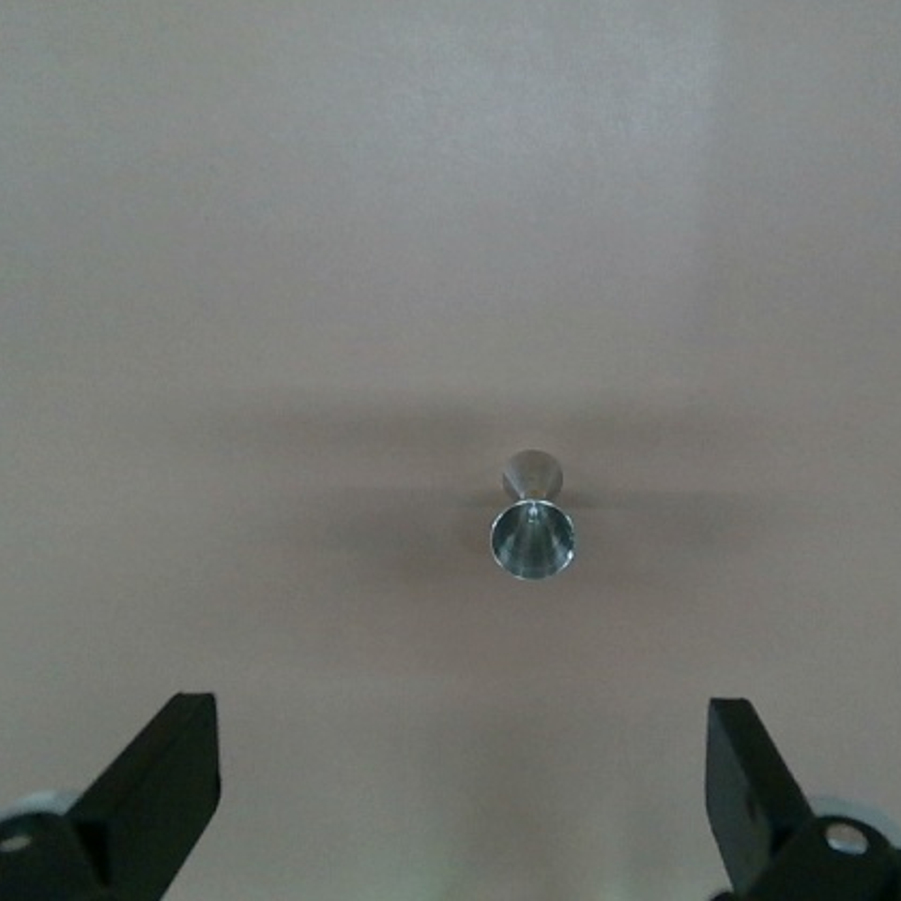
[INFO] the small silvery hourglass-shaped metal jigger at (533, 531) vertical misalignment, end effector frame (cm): down: 4.0
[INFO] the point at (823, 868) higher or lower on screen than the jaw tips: lower
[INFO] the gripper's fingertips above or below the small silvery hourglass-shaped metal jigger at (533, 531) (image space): below
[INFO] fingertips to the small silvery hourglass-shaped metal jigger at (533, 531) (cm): 30.3
